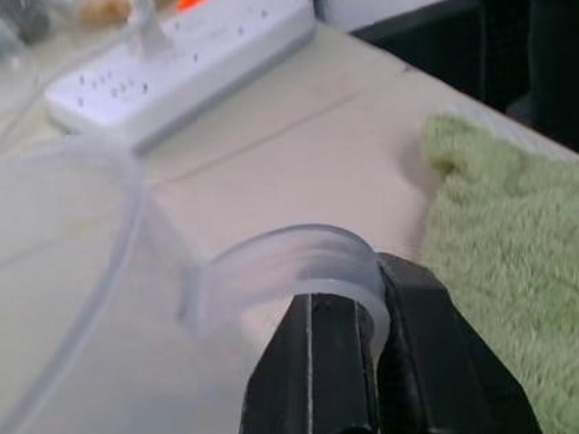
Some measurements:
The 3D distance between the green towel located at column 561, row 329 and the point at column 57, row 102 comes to 30.3 cm.
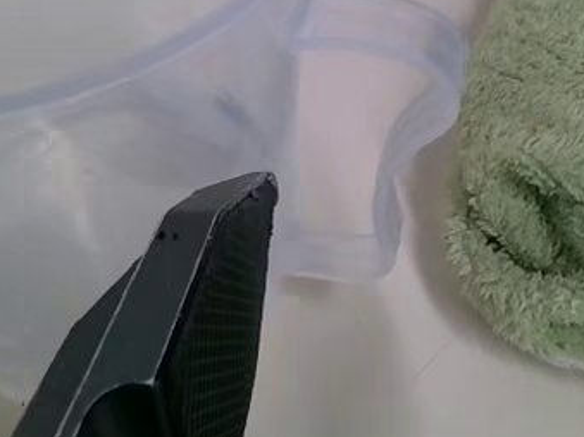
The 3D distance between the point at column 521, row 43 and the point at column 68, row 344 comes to 15.5 cm.
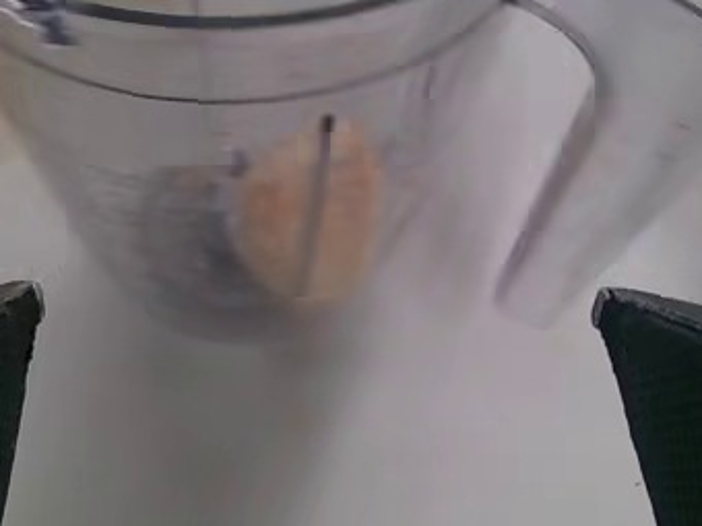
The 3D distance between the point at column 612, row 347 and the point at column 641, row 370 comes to 0.7 cm.
